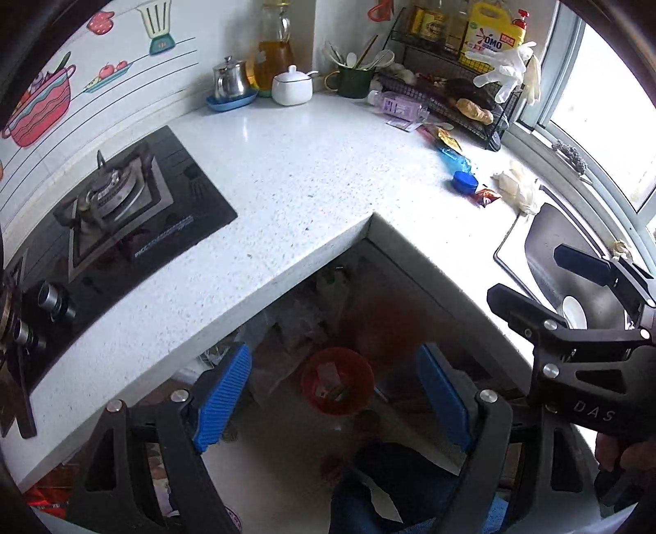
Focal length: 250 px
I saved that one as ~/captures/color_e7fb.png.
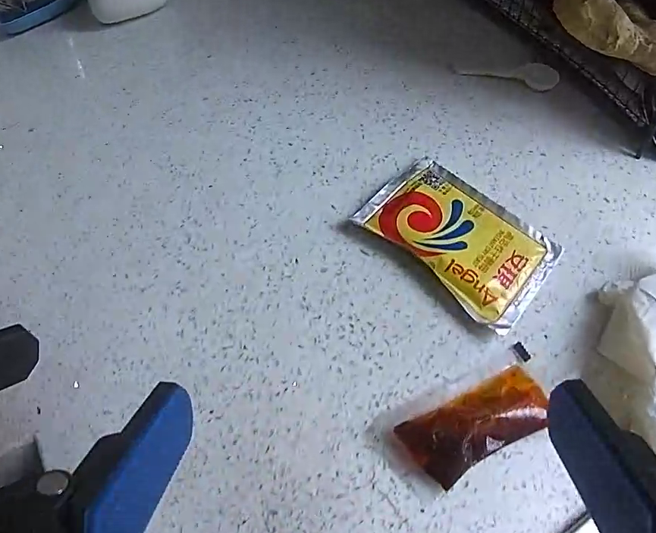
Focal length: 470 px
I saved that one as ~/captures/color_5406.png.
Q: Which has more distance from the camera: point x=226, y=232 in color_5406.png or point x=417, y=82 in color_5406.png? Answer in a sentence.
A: The farther one is point x=417, y=82 in color_5406.png.
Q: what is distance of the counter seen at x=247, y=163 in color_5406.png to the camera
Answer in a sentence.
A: It's 0.262 metres away.
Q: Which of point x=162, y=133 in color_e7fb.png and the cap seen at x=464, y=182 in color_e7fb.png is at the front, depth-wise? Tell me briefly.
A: Going with the cap seen at x=464, y=182 in color_e7fb.png.
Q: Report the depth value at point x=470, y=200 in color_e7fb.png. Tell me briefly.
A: About 0.333 metres from the camera.
